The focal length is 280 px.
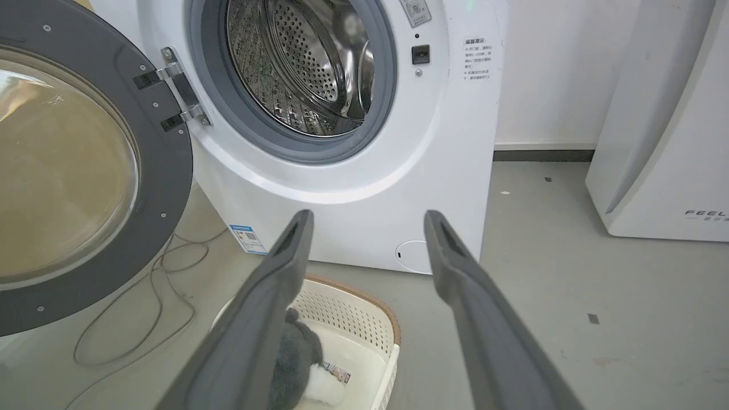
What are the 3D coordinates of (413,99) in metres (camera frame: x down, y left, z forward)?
(-0.146, -0.073, 0.399)

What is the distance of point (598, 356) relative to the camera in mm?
474

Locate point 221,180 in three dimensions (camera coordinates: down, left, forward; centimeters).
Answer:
(-4.7, 30.9, 61.0)

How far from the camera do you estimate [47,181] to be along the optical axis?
14.49 inches

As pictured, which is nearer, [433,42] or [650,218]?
[433,42]

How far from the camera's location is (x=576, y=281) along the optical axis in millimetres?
588

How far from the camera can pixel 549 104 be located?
789 millimetres

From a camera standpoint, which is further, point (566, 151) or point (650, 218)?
point (566, 151)

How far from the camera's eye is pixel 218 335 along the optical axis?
2.51 inches

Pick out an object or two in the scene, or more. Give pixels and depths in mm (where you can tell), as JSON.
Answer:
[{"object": "loose cable", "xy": [142, 295]}, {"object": "white appliance", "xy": [666, 142], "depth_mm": 469}]

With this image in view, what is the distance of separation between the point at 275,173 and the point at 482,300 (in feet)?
1.800

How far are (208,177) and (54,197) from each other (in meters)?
0.264

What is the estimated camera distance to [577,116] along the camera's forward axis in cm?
78.9

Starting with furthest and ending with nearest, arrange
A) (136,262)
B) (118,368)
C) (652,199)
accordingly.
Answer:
(118,368) > (652,199) > (136,262)

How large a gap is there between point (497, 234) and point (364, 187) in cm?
41.8

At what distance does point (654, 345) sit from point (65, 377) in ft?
4.111

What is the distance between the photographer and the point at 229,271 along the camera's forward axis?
2.624ft

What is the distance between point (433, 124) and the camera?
407 millimetres
